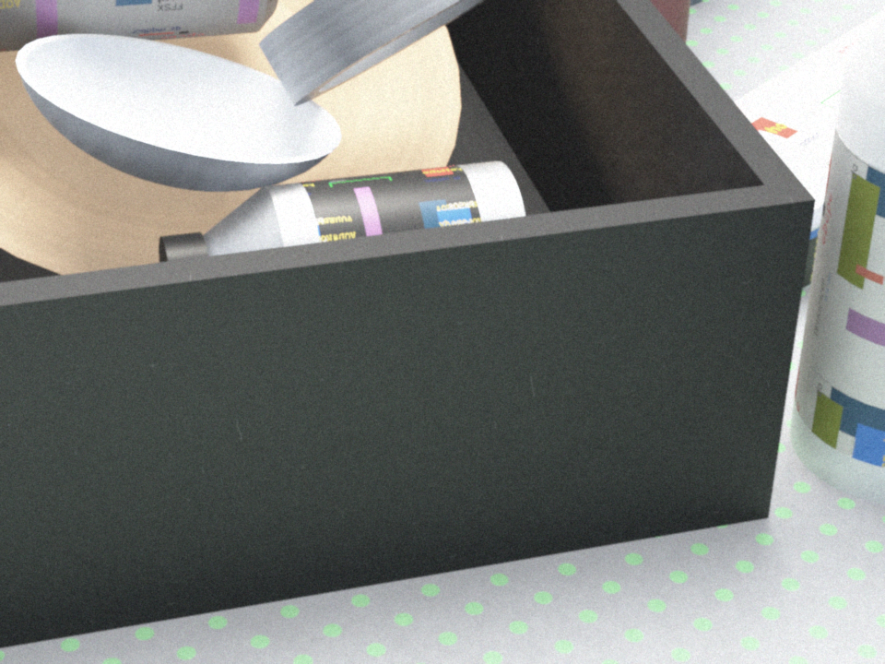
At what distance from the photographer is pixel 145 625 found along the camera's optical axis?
59.5 centimetres

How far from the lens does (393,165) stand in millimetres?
749

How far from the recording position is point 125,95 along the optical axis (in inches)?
27.83

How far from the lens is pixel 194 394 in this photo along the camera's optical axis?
0.553 metres

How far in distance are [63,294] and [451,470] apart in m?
0.135

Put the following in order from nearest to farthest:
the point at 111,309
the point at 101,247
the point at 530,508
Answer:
the point at 111,309 → the point at 530,508 → the point at 101,247

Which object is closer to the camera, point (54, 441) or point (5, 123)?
point (54, 441)

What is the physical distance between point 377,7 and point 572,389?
5.68 inches

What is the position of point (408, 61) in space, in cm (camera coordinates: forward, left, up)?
(78.1, 1.3, 10.7)

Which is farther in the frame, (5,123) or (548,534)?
(5,123)

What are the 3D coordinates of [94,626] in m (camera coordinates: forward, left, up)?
(0.591, 0.104, -0.088)

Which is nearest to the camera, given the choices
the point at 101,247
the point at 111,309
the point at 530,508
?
the point at 111,309

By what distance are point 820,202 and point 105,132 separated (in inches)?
10.76

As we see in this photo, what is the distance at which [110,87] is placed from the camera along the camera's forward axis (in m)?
0.705

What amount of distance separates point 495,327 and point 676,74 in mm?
123

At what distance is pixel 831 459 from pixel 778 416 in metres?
0.044

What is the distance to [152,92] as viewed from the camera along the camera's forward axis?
2.340 ft

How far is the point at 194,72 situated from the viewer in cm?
72.1

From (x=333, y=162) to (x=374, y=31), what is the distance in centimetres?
11.8

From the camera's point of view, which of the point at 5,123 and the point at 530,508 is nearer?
the point at 530,508

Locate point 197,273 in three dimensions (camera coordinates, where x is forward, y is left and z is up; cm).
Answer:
(53.5, 6.6, 1.6)

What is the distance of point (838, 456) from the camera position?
0.649m

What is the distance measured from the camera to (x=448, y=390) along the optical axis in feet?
1.894
